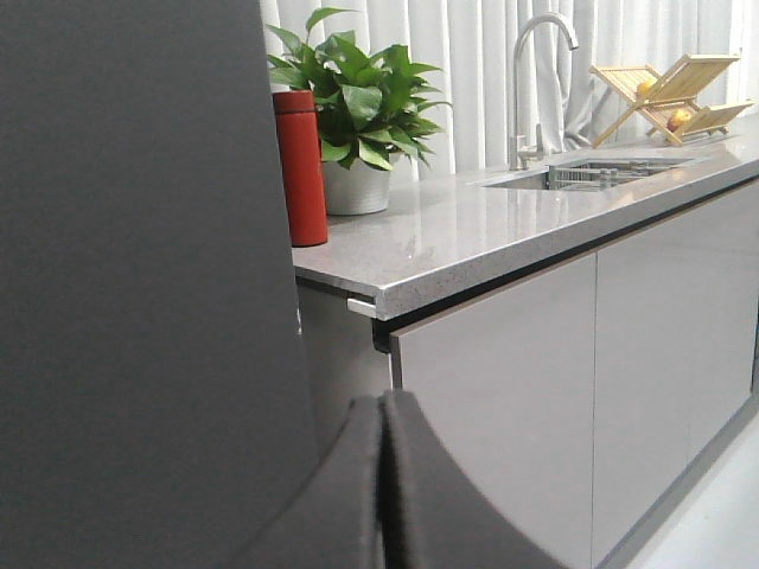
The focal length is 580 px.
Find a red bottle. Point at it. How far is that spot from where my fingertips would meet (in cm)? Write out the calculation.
Where the fingertips would meet: at (387, 429), depth ≈ 11.7 cm
Red bottle: at (299, 166), depth ≈ 89.5 cm
Ahead = object depth − fingertip depth = 89.5 − 11.7 = 77.8 cm
Right of the fingertips ≈ -13.1 cm
Down from the fingertips ≈ -19.5 cm
Straight-line distance = √(ahead² + right² + down²) = √(77.8² + (-13.1)² + (-19.5)²) = 81.3 cm
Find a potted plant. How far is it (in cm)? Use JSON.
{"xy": [357, 119], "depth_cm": 104.6}
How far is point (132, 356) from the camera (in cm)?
45.3
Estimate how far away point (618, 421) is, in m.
1.211
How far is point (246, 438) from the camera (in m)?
0.529
